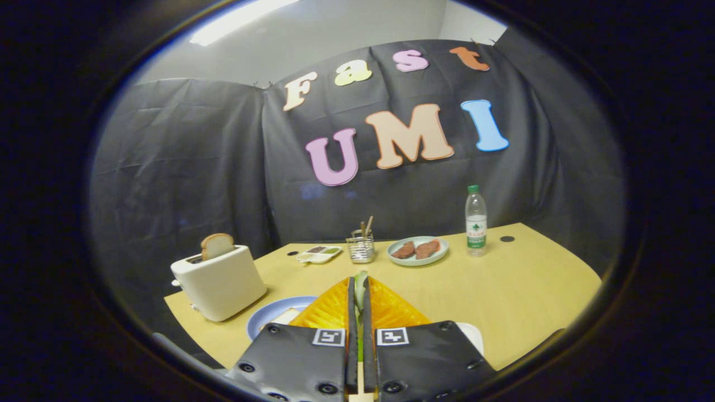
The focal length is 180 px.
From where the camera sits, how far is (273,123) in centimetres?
104.2

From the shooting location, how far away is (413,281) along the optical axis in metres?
0.42

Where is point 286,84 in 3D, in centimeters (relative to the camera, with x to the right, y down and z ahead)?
(-58.3, -110.4, 101.3)

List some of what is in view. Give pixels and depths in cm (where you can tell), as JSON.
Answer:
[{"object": "white tray", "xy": [474, 335]}, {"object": "small divided dish", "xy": [318, 254], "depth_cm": 68.9}, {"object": "white toaster", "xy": [219, 284], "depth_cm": 27.2}, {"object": "wire utensil holder", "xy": [361, 248]}, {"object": "yellow table", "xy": [519, 290]}, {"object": "leafy greens", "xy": [361, 284]}]

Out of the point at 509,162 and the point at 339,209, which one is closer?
the point at 509,162

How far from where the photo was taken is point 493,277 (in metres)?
0.33

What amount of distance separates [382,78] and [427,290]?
3.787ft

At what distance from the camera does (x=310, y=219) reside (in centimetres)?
103.5

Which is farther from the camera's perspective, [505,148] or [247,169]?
[247,169]

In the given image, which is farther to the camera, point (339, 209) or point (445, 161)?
point (339, 209)

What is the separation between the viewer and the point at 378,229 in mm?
926

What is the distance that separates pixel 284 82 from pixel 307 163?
899mm

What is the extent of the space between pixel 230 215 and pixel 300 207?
0.42 meters

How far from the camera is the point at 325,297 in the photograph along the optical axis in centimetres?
10.8

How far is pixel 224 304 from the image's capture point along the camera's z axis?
0.26 meters

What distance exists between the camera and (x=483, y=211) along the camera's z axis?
1.421ft

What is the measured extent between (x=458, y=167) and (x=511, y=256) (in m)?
0.53

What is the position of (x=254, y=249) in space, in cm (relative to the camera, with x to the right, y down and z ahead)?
(-63.6, 28.4, 93.5)
